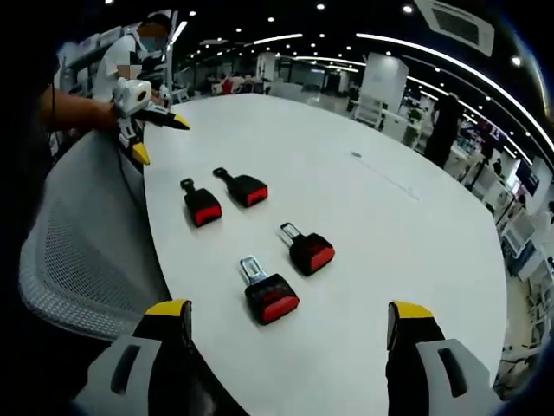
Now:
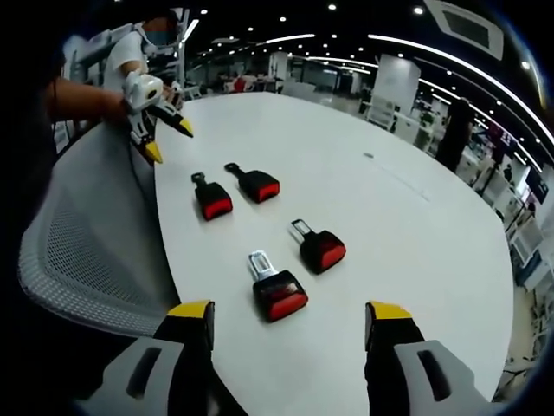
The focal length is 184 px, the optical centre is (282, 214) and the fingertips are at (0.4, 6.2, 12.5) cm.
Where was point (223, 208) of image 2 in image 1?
[213, 214]
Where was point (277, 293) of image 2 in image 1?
[269, 297]
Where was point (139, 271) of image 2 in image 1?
[134, 279]
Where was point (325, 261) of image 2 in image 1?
[314, 263]
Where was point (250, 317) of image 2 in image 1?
[244, 320]
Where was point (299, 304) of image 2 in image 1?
[291, 306]
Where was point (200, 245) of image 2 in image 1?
[192, 251]
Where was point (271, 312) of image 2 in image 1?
[264, 315]
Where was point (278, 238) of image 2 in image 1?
[267, 242]
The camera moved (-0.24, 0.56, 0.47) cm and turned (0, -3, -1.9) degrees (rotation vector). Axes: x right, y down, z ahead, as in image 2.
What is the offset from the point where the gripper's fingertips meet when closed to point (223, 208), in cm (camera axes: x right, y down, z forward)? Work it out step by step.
Match in image 1: (213, 214)
Lens distortion: small
Without the rotation = (213, 214) rotated by (0, 3, 1.9) degrees = (224, 212)
Shift in y = 212 − 208 = 4 px, too small to triangulate
Depth by eye ≈ 28.9 cm
Right of the camera ≈ -9.6 cm
Down from the camera ≈ -1.0 cm
Offset = (right, down, depth) − fingertips = (-9.6, -1.0, 28.9) − (0.4, 6.2, 12.5) = (-10.0, -7.2, 16.4) cm
Would closing now pinch that exact spot? no
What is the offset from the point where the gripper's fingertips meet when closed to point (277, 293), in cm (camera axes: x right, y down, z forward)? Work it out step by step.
Match in image 1: (269, 297)
Lens distortion: small
Without the rotation = (269, 297) rotated by (0, 3, 1.9) degrees = (276, 296)
Shift in y = 296 − 293 = 3 px, too small to triangulate
Depth by eye ≈ 18.4 cm
Right of the camera ≈ -0.6 cm
Down from the camera ≈ 8.5 cm
Offset = (right, down, depth) − fingertips = (-0.6, 8.5, 18.4) − (0.4, 6.2, 12.5) = (-1.0, 2.3, 5.9) cm
Would closing now pinch that exact spot? no
